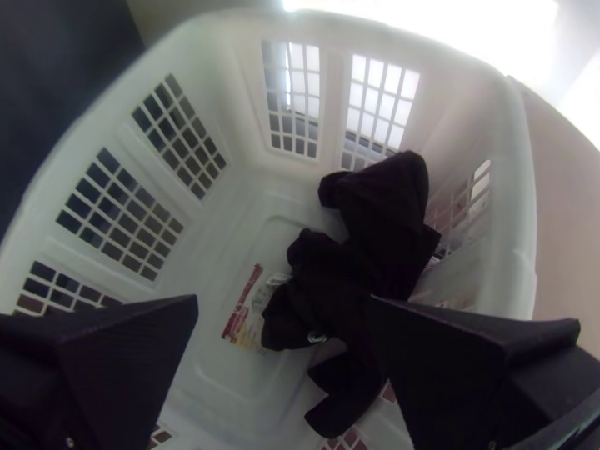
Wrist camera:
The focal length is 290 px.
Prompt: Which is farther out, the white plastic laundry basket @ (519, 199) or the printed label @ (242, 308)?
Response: The printed label

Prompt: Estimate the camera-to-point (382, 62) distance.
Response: 0.268m

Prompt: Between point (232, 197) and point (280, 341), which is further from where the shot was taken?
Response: Point (232, 197)

